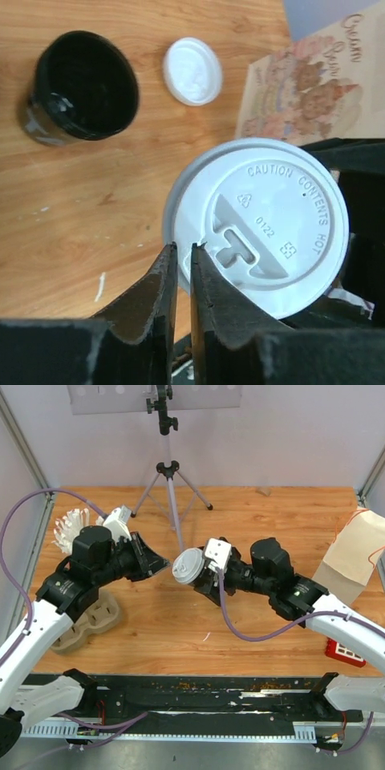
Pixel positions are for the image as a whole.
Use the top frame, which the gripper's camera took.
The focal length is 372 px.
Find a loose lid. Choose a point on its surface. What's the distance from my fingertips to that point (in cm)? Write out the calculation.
Where the fingertips would meet: pixel (183, 252), depth: about 14.9 cm
Loose lid: pixel (192, 71), depth: about 52.9 cm
Ahead = object depth - fingertip depth = 52.9 - 14.9 = 38.0 cm
Right of the fingertips: about 0.8 cm
Down from the fingertips: about -21.5 cm
Distance = sqrt(ahead^2 + right^2 + down^2) = sqrt(38.0^2 + 0.8^2 + (-21.5)^2) = 43.7 cm
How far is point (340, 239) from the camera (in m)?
0.169
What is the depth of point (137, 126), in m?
0.474
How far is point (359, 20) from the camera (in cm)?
49.7
